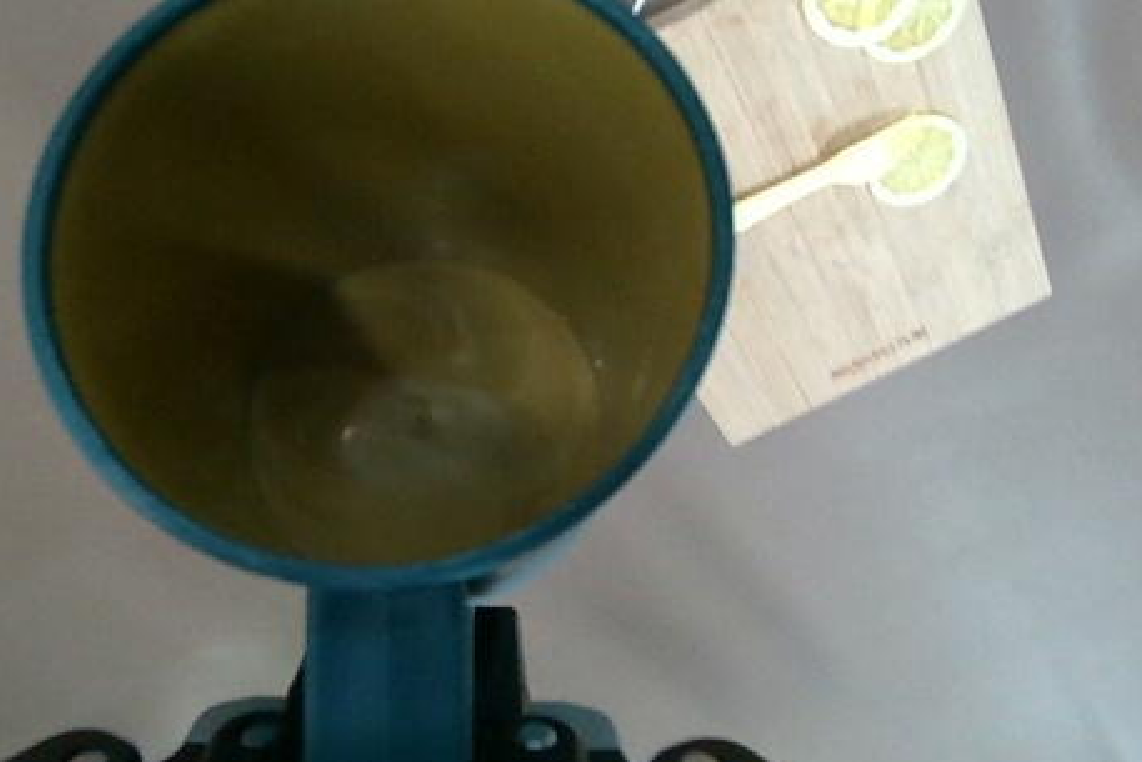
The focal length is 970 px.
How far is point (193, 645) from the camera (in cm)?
80.9
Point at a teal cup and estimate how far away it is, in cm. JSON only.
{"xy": [381, 243], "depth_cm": 17.8}
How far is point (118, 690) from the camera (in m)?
0.837
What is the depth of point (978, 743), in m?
1.135
